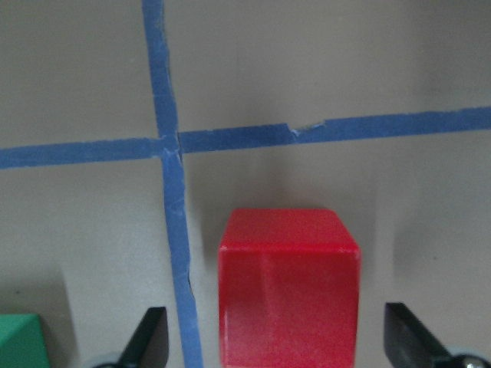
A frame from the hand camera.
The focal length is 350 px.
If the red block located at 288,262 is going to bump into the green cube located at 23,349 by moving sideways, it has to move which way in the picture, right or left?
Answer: Left
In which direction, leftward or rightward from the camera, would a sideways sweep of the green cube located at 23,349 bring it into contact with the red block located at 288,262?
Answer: Rightward
